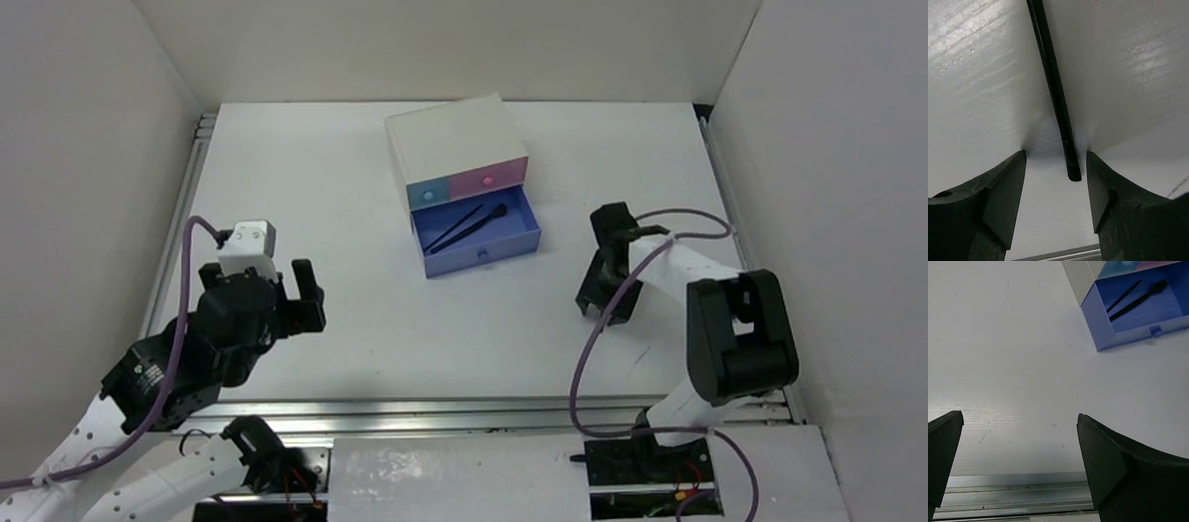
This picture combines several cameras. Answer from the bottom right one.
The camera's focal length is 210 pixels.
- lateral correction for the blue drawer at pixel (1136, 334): right
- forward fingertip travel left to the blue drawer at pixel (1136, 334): 10 in
